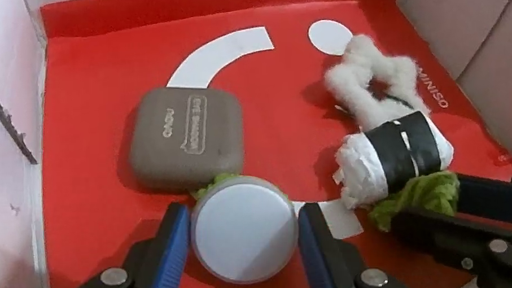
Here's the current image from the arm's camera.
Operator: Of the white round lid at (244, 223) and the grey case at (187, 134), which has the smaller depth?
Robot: the white round lid
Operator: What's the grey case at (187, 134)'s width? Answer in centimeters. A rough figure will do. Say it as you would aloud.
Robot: five centimetres
